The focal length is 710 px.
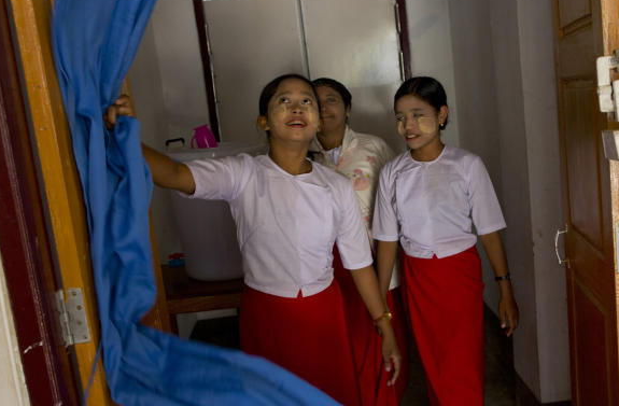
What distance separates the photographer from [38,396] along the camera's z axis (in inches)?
52.4

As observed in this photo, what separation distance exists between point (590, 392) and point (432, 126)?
1007mm

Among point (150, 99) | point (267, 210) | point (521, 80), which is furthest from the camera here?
point (150, 99)

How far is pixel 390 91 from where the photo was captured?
4.33 metres

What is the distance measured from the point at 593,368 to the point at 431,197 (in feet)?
2.75

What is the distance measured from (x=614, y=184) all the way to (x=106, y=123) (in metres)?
1.02

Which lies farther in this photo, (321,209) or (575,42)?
(321,209)

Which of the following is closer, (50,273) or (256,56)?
(50,273)

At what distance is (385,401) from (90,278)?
1636 mm

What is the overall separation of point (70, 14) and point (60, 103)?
0.16m

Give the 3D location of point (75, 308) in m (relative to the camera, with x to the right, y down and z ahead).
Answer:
(-0.44, 0.20, 1.37)

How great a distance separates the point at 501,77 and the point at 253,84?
1.84 metres

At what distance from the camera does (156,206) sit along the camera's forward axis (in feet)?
13.6

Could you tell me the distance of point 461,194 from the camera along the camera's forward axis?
236 cm

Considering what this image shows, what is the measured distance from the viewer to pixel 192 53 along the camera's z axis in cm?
429

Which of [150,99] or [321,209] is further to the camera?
[150,99]

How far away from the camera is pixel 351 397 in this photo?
211 cm

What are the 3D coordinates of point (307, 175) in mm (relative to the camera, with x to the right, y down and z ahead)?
(-5, -81, 2076)

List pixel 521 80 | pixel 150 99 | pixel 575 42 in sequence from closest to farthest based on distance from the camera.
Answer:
1. pixel 575 42
2. pixel 521 80
3. pixel 150 99

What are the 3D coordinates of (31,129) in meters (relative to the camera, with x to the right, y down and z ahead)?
(-0.51, -0.13, 1.34)

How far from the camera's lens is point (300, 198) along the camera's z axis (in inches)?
80.2

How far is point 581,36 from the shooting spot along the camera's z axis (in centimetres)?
155

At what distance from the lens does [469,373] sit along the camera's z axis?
2281 millimetres
